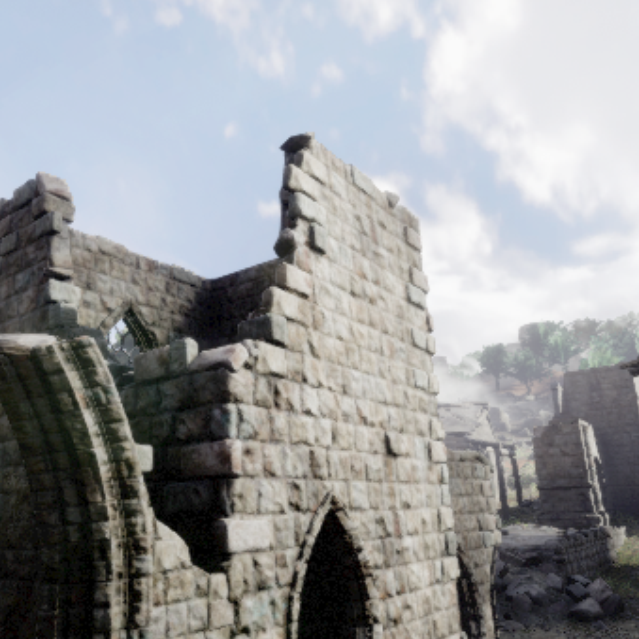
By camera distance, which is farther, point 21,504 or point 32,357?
point 21,504

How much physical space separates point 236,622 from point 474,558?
989 centimetres

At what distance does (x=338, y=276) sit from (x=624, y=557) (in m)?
27.9

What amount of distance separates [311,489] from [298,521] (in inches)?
19.9

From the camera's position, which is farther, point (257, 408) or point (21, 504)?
point (21, 504)

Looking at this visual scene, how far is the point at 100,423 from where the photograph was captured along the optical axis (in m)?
5.13

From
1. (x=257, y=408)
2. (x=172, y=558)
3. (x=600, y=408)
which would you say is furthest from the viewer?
(x=600, y=408)

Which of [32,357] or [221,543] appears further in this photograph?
[221,543]

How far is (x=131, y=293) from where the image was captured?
13105 mm

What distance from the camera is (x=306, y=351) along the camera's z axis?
8311mm

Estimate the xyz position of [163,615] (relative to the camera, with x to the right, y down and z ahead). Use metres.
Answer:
(-1.47, 2.78, 5.39)

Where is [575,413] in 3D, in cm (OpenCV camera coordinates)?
(1732, 660, 4251)

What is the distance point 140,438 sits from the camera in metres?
7.45

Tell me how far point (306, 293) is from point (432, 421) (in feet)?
13.6

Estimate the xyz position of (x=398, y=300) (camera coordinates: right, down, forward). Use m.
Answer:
(1.40, -0.31, 11.24)

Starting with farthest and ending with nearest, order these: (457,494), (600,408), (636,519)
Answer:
(600,408) → (636,519) → (457,494)

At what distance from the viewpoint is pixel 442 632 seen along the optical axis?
389 inches

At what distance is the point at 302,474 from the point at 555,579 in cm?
1643

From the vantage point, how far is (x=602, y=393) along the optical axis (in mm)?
41924

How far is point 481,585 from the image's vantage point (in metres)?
14.5

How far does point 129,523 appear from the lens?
511 cm

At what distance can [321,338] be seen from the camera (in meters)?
8.71

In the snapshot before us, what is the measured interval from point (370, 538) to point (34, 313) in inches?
250
